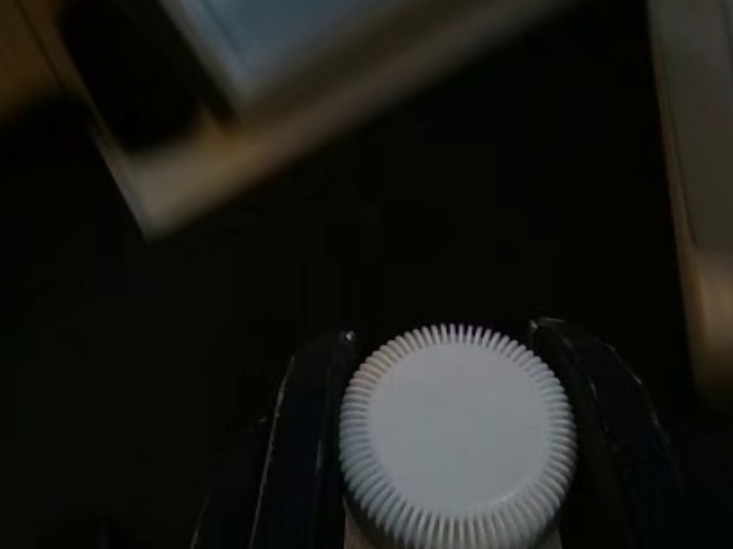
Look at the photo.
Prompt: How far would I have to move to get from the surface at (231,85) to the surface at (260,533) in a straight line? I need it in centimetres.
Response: Approx. 57.5 cm.

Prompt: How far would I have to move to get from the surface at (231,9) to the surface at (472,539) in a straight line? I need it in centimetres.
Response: Approx. 54.3 cm.

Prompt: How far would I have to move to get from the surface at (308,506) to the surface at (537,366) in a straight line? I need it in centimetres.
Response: Approx. 3.3 cm.

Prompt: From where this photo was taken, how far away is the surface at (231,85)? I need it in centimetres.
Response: Approx. 60.4 cm.

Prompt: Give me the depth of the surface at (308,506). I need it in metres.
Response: Approx. 0.072 m.

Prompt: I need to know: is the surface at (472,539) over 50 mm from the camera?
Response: Yes.

